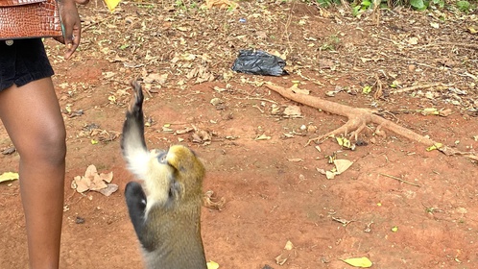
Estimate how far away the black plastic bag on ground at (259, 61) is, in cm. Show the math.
Edge pixels: (232, 64), (287, 70)
Actual size ≈ 38.8 cm
Apparent size = √((287 − 232)² + (70 − 64)²) = 55 px
Focal length ≈ 700 px
Depth = focal length × actual size ÷ apparent size = 700 × 38.8 ÷ 55 = 493.8 cm
